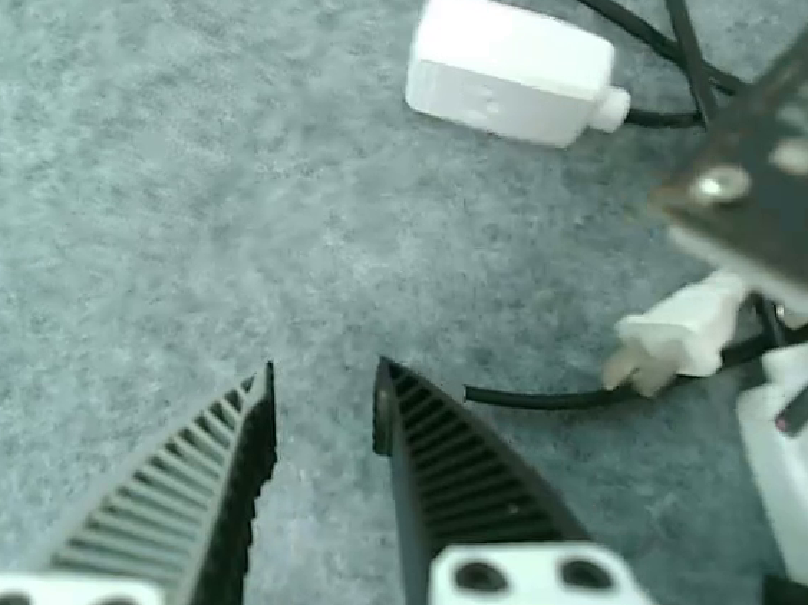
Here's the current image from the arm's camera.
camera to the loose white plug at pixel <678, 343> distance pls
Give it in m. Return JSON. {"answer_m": 0.138}
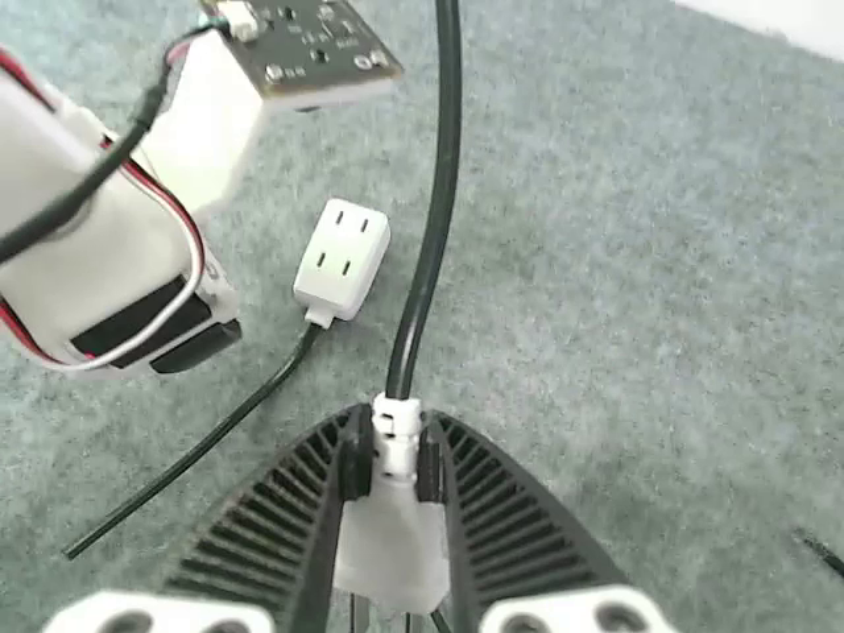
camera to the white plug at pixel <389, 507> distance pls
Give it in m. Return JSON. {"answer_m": 0.130}
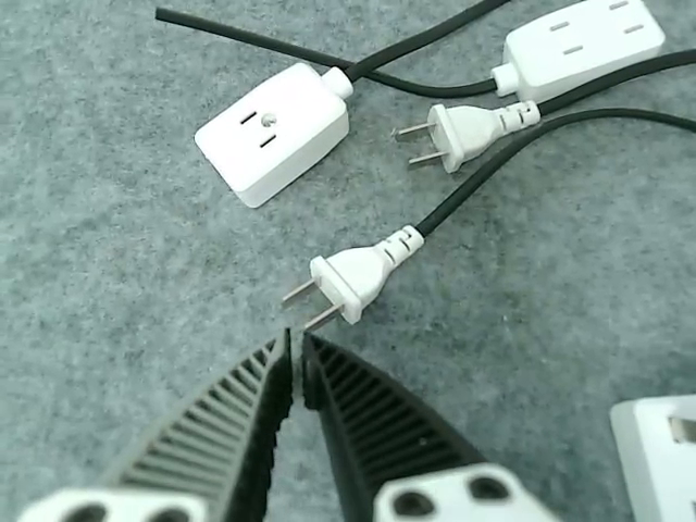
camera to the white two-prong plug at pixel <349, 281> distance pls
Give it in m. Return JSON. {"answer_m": 0.142}
